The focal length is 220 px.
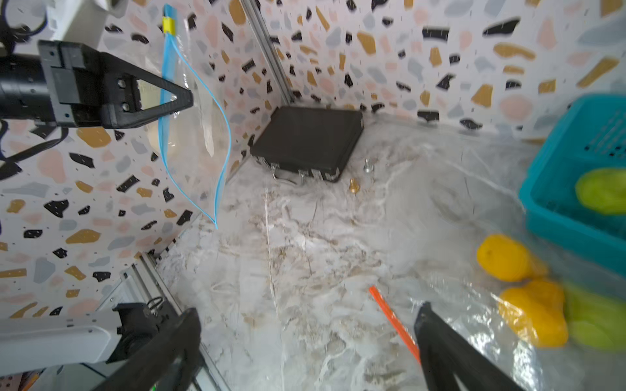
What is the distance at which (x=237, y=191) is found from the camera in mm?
693

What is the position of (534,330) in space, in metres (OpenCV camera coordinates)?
(0.295, 0.166, 0.285)

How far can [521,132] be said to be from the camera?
486mm

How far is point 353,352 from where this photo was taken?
0.382 m

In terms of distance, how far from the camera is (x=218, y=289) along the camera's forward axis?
20.99 inches

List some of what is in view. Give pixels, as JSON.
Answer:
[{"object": "pear", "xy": [601, 191]}]

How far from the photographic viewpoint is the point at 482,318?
13.81 inches

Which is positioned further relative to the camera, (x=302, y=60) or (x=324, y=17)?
(x=302, y=60)

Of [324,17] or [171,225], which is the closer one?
[324,17]

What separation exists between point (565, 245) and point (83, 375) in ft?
3.375

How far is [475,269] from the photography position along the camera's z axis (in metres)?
0.387

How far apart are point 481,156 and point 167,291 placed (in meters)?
0.832

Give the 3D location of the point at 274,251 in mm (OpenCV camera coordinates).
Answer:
(-83, 131, 537)

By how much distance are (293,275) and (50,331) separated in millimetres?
380

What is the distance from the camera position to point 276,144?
0.647 metres

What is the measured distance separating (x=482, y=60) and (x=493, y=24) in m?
0.061

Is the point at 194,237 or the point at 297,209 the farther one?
the point at 194,237

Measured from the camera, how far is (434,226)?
448mm
